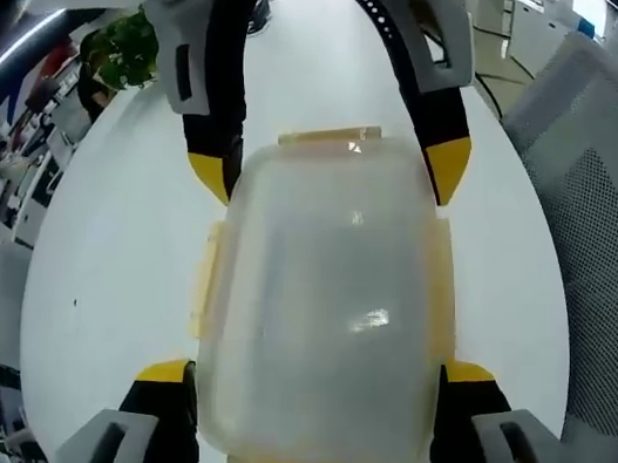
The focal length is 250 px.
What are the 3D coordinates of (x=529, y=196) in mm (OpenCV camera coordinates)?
(203, -37, 161)

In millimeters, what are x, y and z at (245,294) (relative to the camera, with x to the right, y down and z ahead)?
(-39, 38, 144)

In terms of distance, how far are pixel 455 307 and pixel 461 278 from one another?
2.2 cm

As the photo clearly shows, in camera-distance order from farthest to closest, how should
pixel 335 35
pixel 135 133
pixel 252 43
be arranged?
pixel 252 43 → pixel 135 133 → pixel 335 35

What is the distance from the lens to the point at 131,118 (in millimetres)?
479

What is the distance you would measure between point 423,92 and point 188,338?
0.23 meters

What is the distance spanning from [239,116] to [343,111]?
182mm

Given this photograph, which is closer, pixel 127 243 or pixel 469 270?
pixel 469 270

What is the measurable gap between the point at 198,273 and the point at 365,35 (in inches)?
19.13

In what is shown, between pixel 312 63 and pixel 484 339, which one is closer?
pixel 484 339

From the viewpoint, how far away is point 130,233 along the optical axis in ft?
0.87

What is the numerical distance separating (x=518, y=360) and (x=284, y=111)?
34.5 centimetres

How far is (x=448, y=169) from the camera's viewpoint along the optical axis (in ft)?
0.31

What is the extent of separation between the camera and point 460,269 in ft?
0.51

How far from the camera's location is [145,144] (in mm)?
363

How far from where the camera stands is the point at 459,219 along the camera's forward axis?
0.563ft

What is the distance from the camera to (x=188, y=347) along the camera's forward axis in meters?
0.18

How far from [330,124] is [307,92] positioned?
0.275ft

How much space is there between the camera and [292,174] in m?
0.17

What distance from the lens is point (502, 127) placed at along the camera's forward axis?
205 mm

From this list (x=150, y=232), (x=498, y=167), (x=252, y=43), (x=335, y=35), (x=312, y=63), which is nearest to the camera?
(x=498, y=167)

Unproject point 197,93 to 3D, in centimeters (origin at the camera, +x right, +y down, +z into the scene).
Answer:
(-4.7, -5.8, 8.4)

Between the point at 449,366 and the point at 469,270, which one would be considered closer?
the point at 449,366
